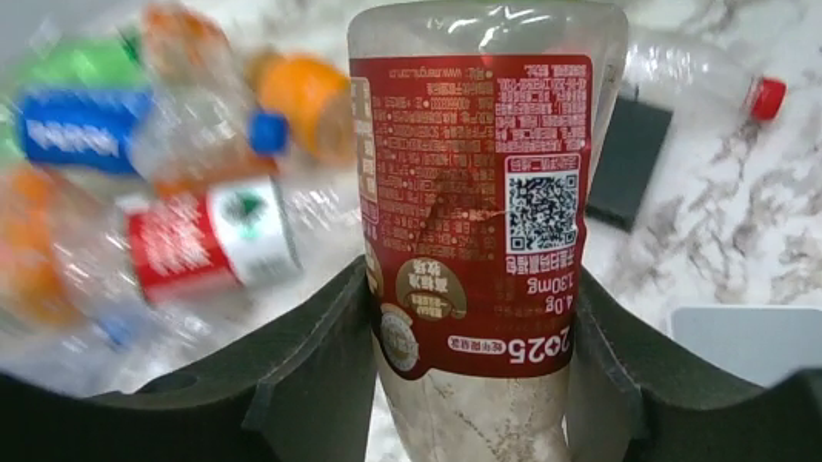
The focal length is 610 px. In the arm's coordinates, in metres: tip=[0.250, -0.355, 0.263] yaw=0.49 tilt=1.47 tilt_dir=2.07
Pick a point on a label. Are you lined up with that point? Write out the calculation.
Label: at (473, 142)
Where the gripper would land if lowered straight down: (470, 271)
Error right in the picture ≈ 0.006 m
Error up in the picture ≈ -0.006 m (measured in the arm's xy plane; from this camera angle, the point appears above the landing spot)
Picture right, in the arm's axes = (cos(yaw), sin(yaw)) = (cos(0.49), sin(0.49)) = (0.882, 0.471)
Picture up, in the arm's axes = (-sin(yaw), cos(yaw)) = (-0.471, 0.882)
Move = error right * picture right + error up * picture up = 0.006 * (0.882, 0.471) + (-0.006) * (-0.471, 0.882) = (0.008, -0.002) m
New position = tip + move = (0.250, -0.355) + (0.008, -0.002) = (0.258, -0.357) m
Distance to move = sqrt(0.008^2 + (-0.002)^2) = 0.008 m
Lined up (within 0.02 m)? 0.008 < 0.02, so yes
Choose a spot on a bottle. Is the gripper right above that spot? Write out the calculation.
Bottle: at (299, 87)
Where the gripper would land if lowered straight down: (470, 271)
Error right in the picture ≈ -0.144 m
Error up in the picture ≈ 0.239 m
Picture right, in the arm's axes = (cos(yaw), sin(yaw)) = (cos(0.49), sin(0.49)) = (0.882, 0.471)
Picture up, in the arm's axes = (-sin(yaw), cos(yaw)) = (-0.471, 0.882)
Move = error right * picture right + error up * picture up = -0.144 * (0.882, 0.471) + 0.239 * (-0.471, 0.882) = (-0.240, 0.143) m
New position = tip + move = (0.250, -0.355) + (-0.240, 0.143) = (0.010, -0.212) m
Distance to move = sqrt((-0.240)^2 + 0.143^2) = 0.279 m
Lined up (within 0.02 m)? 0.279 >= 0.02, so no
